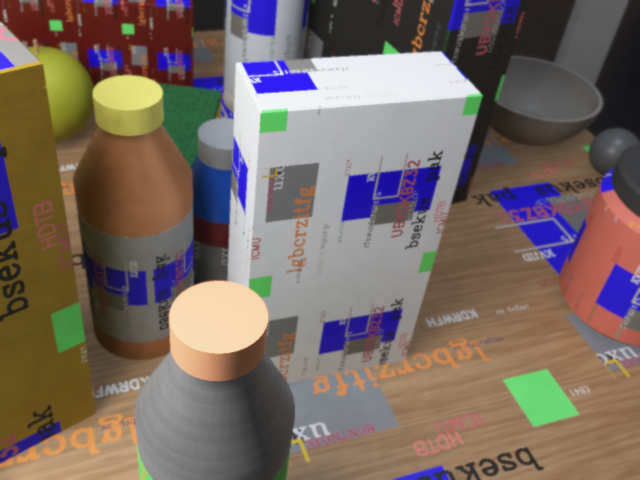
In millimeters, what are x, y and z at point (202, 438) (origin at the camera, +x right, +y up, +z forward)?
(-37, -63, 228)

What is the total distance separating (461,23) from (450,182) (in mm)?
141

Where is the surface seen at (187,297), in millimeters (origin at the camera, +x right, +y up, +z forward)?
(-41, -18, 226)

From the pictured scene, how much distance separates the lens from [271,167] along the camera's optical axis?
295mm

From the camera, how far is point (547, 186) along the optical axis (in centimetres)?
57.1

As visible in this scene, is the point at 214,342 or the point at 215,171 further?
the point at 215,171

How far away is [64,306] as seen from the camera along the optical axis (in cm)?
31.1

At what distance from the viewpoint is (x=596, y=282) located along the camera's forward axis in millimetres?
435

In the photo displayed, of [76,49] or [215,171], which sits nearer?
[215,171]

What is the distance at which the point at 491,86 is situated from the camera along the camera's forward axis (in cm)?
47.5

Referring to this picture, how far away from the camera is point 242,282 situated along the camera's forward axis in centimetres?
34.9

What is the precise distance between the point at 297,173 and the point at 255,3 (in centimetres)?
27.5

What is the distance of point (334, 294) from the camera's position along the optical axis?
1.182 feet

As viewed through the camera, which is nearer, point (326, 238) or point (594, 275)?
point (326, 238)

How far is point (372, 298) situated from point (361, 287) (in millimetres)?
12

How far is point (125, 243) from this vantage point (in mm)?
342

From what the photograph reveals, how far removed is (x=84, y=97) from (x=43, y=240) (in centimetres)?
26.1
